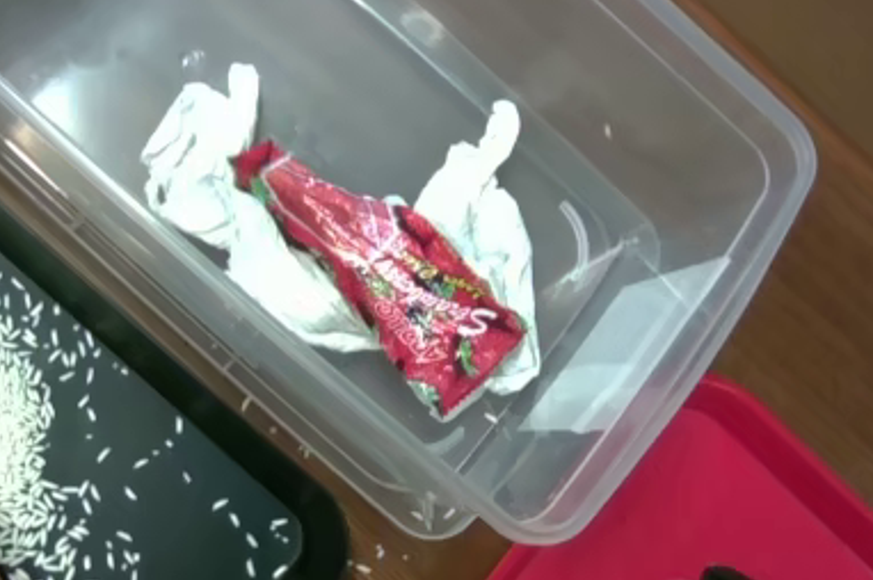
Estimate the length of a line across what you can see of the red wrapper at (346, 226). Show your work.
Actual size ≈ 13.8 cm
Edges: (267, 142), (487, 376)
Size in the image = √((487 - 267)² + (376 - 142)²) = 321 px
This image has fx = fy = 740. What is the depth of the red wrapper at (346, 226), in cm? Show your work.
Distance = focal length × actual size / size in the image = 740 × 13.8 / 321 = 31.8 cm
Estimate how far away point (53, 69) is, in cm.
32.3
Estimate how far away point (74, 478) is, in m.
0.286
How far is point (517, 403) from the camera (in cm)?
31.7
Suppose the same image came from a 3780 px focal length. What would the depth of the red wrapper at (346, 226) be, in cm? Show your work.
Distance = focal length × actual size / size in the image = 3780 × 13.8 / 321 = 162.5 cm
